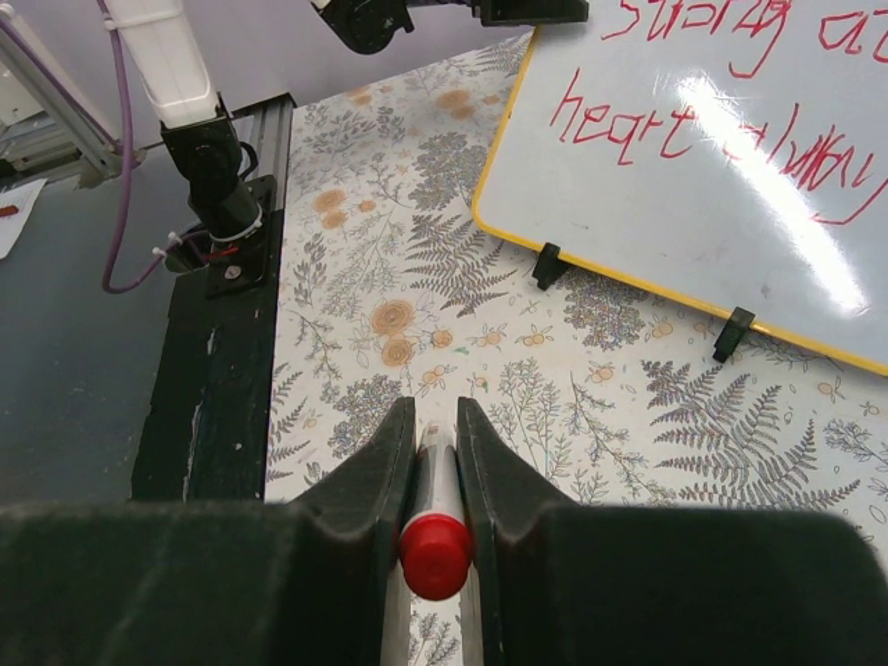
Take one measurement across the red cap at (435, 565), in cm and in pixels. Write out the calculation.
Actual size ~ 1.1 cm
Edges: (435, 514), (435, 600)
Size in pixels = 600 - 514 = 86 px
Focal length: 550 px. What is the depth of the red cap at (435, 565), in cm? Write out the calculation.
Depth = focal length * actual size / size in pixels = 550 * 1.1 / 86 = 7.0 cm
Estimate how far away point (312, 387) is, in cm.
46.1
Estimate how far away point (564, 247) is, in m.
0.444
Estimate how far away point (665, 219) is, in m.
0.401
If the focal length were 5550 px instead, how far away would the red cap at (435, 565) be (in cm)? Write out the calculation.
Depth = focal length * actual size / size in pixels = 5550 * 1.1 / 86 = 71.0 cm
